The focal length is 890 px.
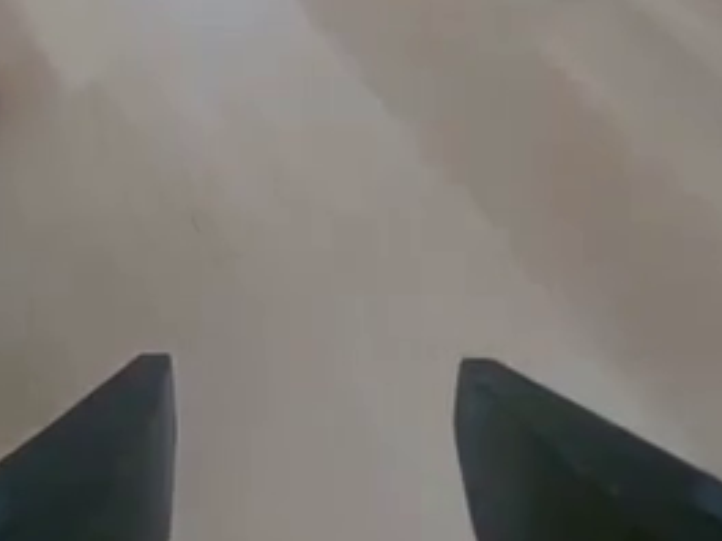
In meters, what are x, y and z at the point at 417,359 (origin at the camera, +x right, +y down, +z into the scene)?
(0.015, 0.026, 0.262)

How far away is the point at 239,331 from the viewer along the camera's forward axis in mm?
280

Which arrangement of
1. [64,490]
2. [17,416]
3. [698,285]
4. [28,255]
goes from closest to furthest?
1. [64,490]
2. [698,285]
3. [17,416]
4. [28,255]

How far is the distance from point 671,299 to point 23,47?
0.271 m

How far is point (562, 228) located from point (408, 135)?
0.193 feet

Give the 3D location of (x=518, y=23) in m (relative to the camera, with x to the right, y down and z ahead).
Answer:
(0.050, -0.082, 0.300)

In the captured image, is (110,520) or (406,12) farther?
(406,12)

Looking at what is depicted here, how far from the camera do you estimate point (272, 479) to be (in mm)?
258

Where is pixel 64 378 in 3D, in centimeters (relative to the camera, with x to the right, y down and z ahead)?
(-10.0, 3.6, 29.0)

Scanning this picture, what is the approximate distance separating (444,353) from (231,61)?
0.141 metres

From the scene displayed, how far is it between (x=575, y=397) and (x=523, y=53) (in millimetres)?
115

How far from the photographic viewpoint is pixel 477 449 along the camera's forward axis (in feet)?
0.344

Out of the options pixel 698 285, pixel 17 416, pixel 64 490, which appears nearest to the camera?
pixel 64 490

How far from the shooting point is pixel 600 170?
0.272m

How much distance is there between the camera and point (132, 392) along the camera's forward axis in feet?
0.294

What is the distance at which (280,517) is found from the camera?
0.253m

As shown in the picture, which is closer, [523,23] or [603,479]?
[603,479]

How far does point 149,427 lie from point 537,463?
0.121ft

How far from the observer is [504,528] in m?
0.097

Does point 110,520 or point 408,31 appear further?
point 408,31

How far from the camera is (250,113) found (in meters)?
0.314

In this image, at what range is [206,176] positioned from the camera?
0.308 metres

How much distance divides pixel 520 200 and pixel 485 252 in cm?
1.9
